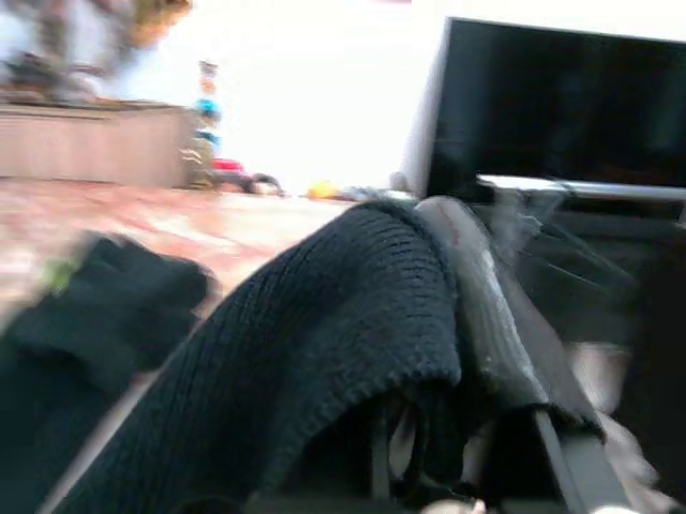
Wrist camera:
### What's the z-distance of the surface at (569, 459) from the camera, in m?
approx. 0.071m

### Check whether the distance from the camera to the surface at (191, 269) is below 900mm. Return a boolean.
true

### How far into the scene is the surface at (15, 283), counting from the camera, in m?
approx. 0.482m

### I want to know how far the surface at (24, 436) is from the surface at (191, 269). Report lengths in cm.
approx. 17.7cm

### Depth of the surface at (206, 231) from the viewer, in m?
approx. 0.761m

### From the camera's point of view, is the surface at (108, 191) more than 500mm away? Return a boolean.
true

